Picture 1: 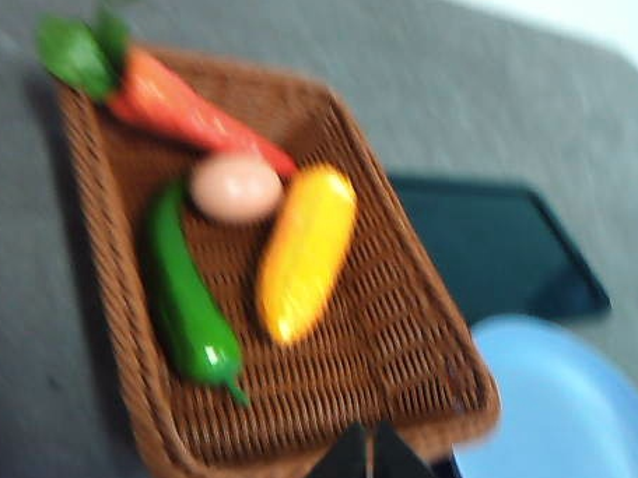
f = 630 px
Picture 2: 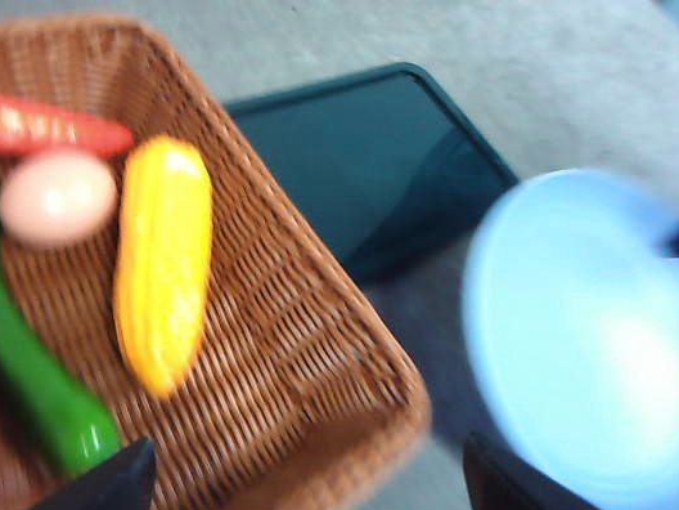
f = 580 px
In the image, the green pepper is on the left.
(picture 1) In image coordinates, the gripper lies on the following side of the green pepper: right.
